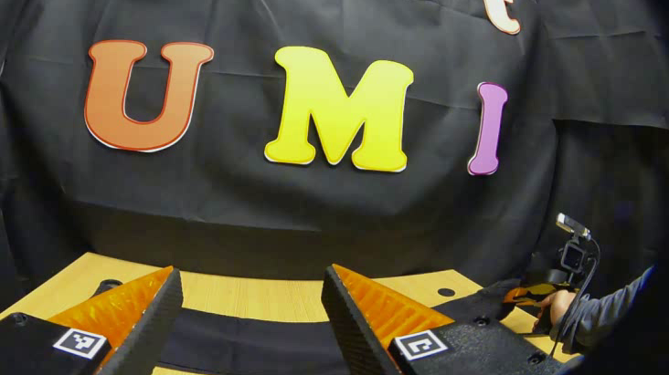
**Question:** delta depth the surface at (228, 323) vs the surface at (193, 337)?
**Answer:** 6.7 cm

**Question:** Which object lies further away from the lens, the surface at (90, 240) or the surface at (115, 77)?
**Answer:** the surface at (90, 240)

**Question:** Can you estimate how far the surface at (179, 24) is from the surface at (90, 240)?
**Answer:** 63.9 cm

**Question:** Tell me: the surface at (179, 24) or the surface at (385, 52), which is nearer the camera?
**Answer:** the surface at (179, 24)

